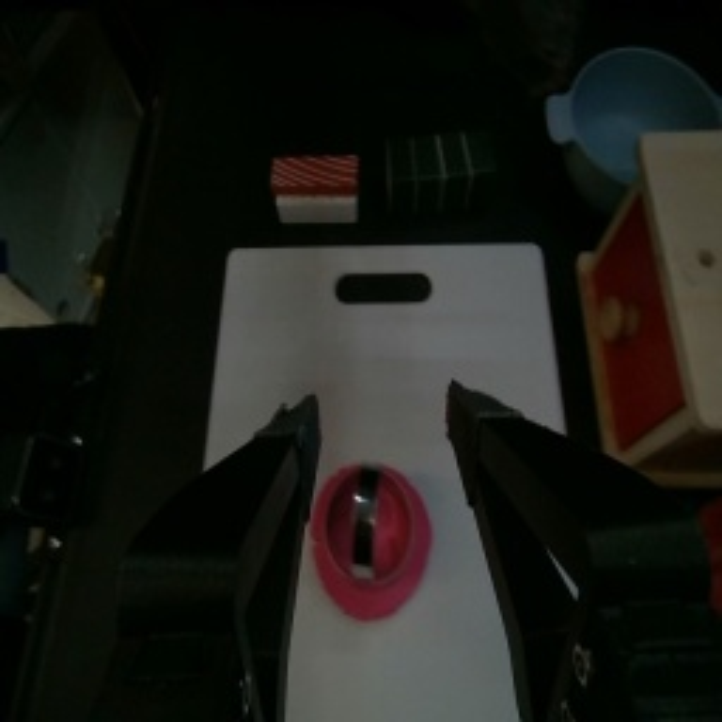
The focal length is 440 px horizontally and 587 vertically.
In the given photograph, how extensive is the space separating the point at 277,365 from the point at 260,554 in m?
0.263

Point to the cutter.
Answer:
(368, 528)

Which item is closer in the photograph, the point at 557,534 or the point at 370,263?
the point at 557,534

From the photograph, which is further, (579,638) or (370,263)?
(370,263)

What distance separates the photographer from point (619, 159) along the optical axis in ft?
1.231

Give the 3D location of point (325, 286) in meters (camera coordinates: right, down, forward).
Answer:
(-0.026, -0.046, 0.360)

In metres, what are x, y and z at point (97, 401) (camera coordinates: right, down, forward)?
(-0.201, 0.023, 0.337)

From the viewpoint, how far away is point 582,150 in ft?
1.093

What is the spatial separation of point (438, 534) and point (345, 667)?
0.088m

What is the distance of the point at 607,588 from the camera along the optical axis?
0.230ft

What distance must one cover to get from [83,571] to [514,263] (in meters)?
0.366

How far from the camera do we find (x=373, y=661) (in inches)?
11.02

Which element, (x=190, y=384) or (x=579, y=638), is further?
(x=190, y=384)

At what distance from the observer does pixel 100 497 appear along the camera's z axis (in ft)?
1.039

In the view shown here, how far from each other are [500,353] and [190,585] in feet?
0.997

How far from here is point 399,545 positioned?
284mm

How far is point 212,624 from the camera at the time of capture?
7.0 cm

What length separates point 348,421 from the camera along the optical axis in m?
0.327
